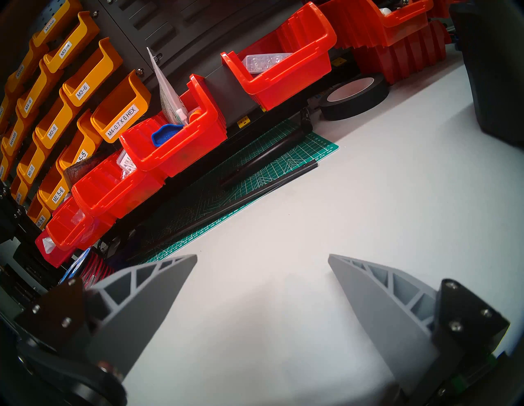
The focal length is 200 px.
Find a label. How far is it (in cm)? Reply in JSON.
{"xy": [117, 126], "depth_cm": 26.5}
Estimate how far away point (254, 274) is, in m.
0.167
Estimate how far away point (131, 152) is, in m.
0.194
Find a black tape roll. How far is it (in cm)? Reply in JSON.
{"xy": [352, 97], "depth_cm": 26.5}
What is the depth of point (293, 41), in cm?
22.6
